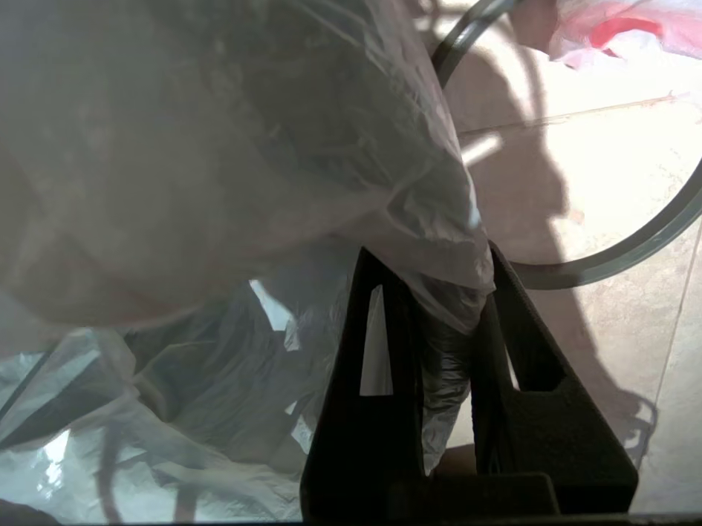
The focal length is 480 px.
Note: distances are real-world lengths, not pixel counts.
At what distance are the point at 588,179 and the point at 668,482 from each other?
47.9cm

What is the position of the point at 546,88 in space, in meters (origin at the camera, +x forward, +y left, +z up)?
(0.305, -0.129, 0.115)

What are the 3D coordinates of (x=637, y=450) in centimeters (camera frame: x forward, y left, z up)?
(54.4, -34.5, -22.7)

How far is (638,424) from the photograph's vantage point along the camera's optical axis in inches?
20.47

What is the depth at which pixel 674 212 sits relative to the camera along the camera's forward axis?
362mm

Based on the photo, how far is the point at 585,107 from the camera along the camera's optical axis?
0.311 meters

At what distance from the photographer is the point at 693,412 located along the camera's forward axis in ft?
1.684

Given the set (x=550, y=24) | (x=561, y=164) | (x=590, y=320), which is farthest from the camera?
(x=590, y=320)

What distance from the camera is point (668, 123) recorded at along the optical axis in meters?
0.318

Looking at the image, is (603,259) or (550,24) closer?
(550,24)

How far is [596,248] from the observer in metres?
0.378

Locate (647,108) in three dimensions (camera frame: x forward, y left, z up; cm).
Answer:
(31.1, -20.4, 10.7)

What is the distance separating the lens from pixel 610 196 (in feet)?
1.155

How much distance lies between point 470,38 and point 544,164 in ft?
0.344

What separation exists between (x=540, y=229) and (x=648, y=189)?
0.087 meters

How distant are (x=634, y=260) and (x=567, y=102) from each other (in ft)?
0.537

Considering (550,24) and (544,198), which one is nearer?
(550,24)

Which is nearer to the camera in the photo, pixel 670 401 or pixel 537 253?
pixel 537 253

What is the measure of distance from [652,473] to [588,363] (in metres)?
0.239

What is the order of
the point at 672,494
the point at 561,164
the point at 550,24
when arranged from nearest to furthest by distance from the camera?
the point at 550,24 < the point at 561,164 < the point at 672,494

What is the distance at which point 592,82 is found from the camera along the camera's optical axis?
0.301m

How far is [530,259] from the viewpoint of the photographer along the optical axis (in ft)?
1.254

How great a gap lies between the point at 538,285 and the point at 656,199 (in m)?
0.114
